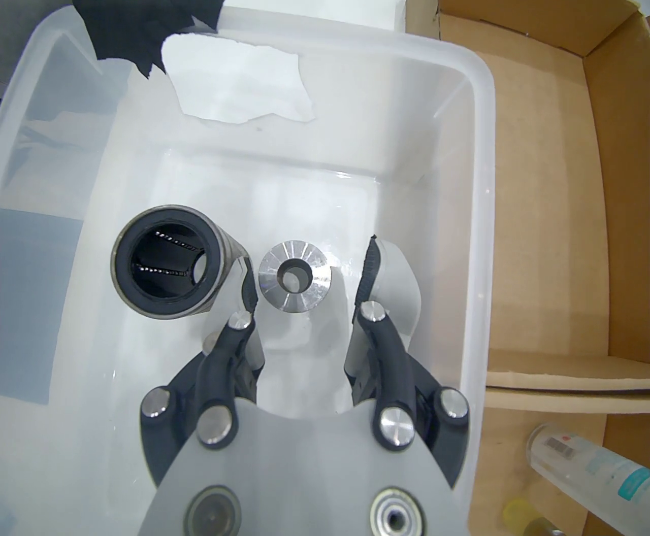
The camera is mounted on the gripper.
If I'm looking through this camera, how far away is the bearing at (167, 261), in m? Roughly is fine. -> ~0.13 meters.
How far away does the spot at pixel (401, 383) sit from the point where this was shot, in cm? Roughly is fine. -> ~7 centimeters.
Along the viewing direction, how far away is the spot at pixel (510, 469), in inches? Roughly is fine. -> ~7 inches.
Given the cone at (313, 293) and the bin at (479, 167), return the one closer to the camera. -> The bin.
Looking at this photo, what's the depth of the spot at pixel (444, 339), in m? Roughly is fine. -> ~0.10 meters.
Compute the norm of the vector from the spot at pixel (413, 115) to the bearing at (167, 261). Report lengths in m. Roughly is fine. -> ~0.16 meters.
